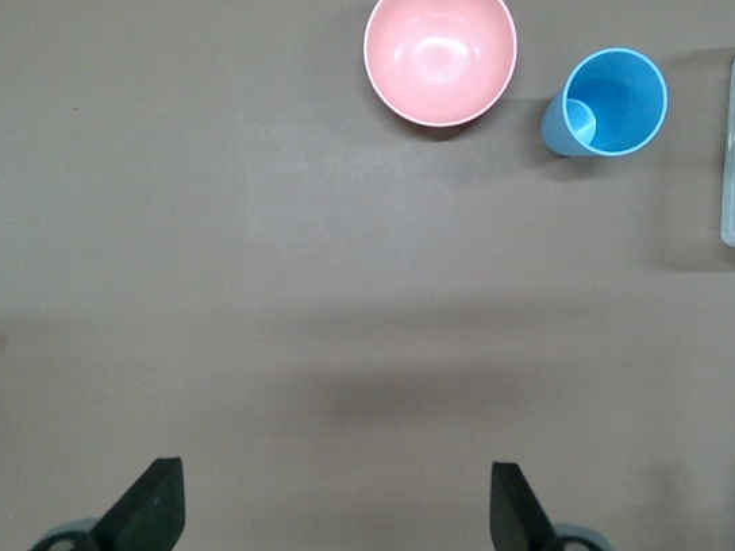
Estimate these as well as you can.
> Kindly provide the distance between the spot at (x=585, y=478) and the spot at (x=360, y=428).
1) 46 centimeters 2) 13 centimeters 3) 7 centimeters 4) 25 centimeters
4)
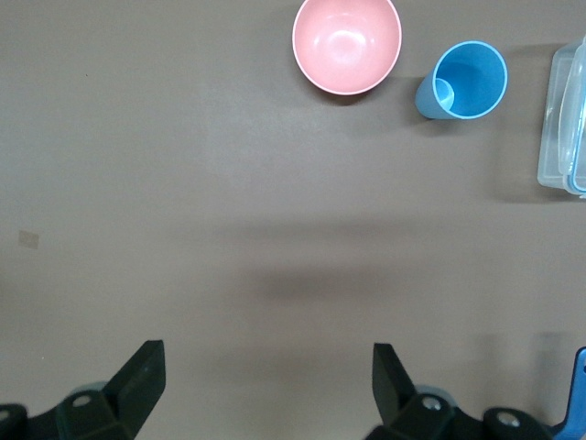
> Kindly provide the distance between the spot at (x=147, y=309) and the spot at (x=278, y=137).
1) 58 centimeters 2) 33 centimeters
2)
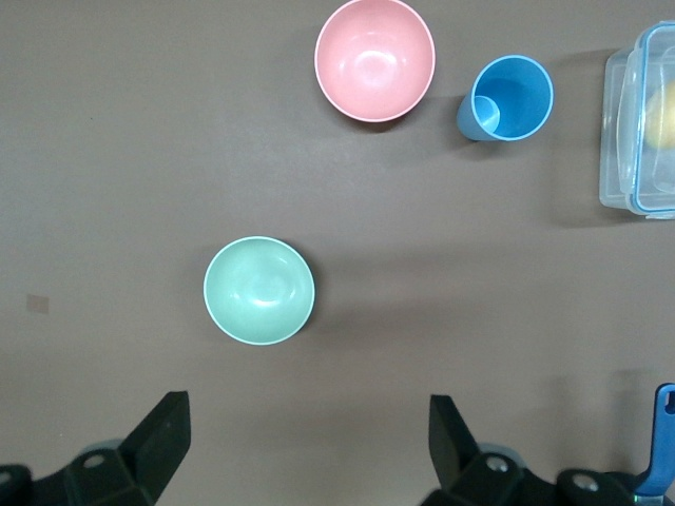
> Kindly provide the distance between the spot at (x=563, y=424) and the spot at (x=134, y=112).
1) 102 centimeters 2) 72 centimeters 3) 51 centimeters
2)
